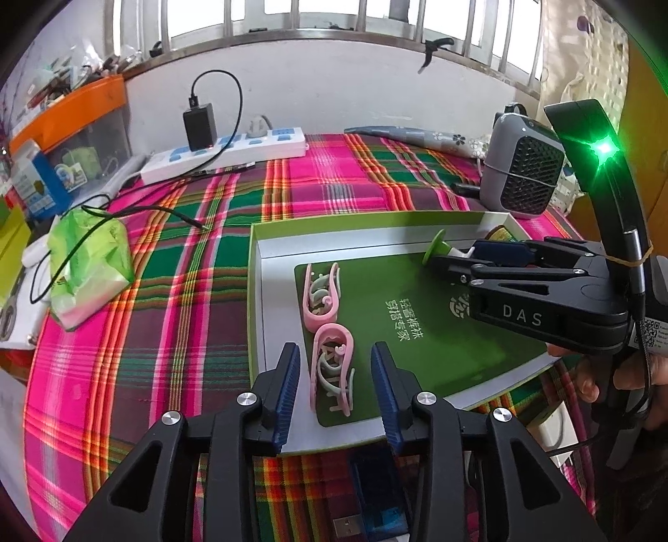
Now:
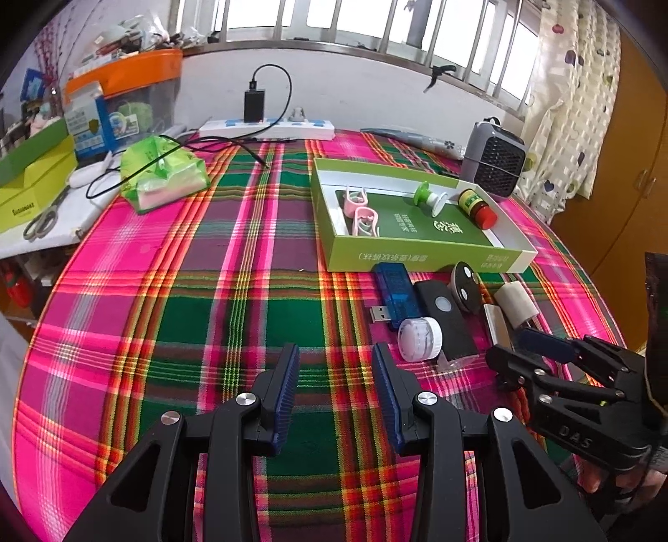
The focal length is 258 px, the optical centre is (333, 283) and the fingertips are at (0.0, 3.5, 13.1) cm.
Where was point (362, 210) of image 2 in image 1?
[327, 331]
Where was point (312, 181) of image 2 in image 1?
[252, 269]
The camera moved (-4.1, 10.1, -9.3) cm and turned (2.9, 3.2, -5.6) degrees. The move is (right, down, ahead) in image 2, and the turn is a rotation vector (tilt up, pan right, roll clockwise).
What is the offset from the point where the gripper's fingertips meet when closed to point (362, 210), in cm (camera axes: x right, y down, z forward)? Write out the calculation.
In image 1: (327, 331)
Lens distortion: small
With the camera's turn undone = (327, 331) rotated by (-2.9, -3.2, 5.6) degrees = (307, 343)
Disparity in y = 343 − 210 = 133 px
Pixels from centre = 343 − 283 = 60 px
Depth = (focal length × move down − pixels from centre × move ahead) ÷ disparity = (258 × 10.1 − 60 × (-9.3)) ÷ 133 = (2605.8 − (-558)) ÷ 133 = 3163.8 ÷ 133 = 23.8 cm
Right of the camera ≈ 2.8 cm
Down from the camera ≈ -7.0 cm
Offset = (right, down, depth) − fingertips = (2.8, -7.0, 23.8) − (0.0, 3.5, 13.1) = (2.8, -10.5, 10.7) cm
If I closed now, would that point be between the fingertips? no
